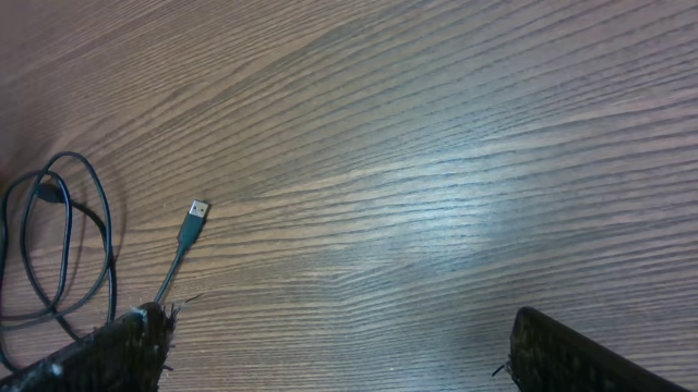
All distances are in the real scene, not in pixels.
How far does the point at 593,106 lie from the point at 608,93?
0.011m

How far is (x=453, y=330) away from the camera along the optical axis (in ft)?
0.762

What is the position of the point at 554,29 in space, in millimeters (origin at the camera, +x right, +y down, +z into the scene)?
(139, -110, 233)

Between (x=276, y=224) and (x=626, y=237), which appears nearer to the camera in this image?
(x=626, y=237)

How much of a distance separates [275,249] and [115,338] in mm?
207

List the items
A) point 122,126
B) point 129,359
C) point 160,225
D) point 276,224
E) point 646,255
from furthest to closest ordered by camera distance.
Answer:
point 122,126
point 160,225
point 276,224
point 646,255
point 129,359

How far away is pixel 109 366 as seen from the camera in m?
0.073

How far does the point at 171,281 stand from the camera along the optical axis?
1.015 ft

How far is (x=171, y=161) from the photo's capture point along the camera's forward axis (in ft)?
1.066

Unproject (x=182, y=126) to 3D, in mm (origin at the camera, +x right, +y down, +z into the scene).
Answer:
(-151, -63, 325)

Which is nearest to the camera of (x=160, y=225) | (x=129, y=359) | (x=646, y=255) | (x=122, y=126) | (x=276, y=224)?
(x=129, y=359)

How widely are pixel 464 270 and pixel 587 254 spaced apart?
0.073 metres

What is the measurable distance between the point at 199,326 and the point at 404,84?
0.257m

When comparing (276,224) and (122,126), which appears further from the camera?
(122,126)

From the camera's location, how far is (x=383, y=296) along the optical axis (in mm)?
249

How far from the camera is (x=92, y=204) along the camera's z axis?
35.2 centimetres

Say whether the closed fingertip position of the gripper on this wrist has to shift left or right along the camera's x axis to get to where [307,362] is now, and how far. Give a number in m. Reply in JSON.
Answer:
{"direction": "left", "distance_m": 0.029}

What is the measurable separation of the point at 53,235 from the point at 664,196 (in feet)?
1.695

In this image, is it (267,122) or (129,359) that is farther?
(267,122)

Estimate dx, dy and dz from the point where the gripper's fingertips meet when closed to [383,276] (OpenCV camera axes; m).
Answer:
(0.027, 0.023, 0.156)

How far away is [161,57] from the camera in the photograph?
1.129 feet

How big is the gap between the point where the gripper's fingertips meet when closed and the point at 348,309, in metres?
0.169

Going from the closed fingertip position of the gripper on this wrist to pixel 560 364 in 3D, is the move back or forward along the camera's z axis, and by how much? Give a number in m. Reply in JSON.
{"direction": "back", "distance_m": 0.020}

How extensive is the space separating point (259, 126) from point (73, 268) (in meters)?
0.244

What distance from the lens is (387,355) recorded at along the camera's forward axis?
244mm

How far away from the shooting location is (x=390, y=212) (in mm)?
254

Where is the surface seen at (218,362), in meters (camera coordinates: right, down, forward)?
(-0.103, 0.136, 0.286)
